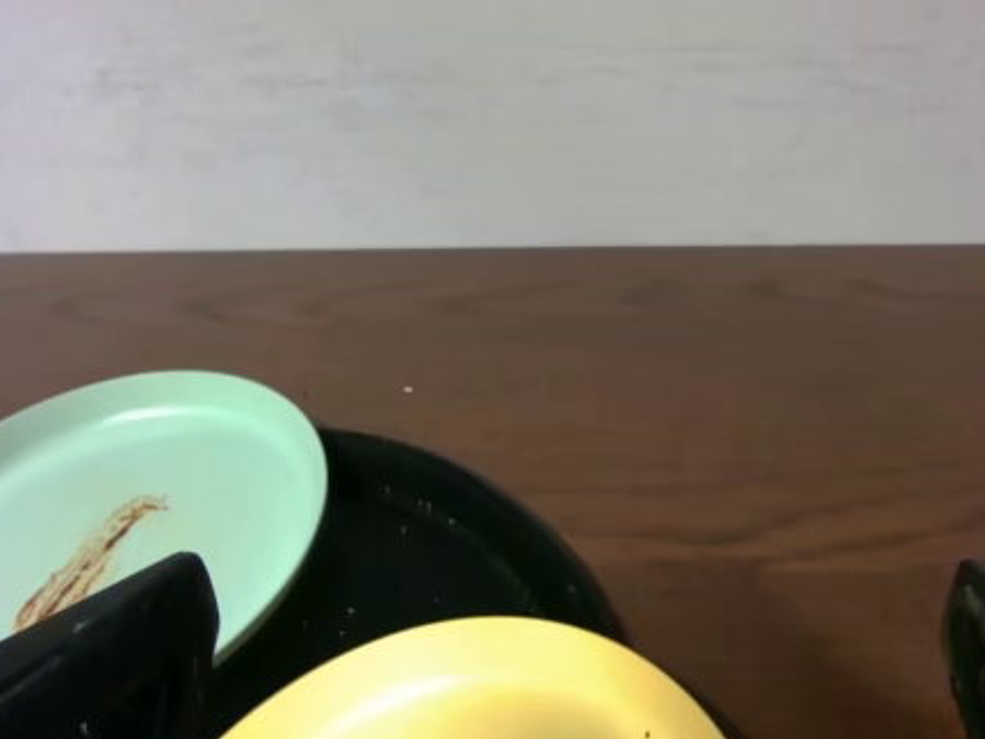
Say the move that gets the fingers lined up with the yellow plate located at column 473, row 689. No need to be exact.
Answer:
Left 0.03m; down 0.13m.
find the forward offset of the yellow plate from the fingertips along the tool axis
No need to be exact.
Answer:
0.11m.
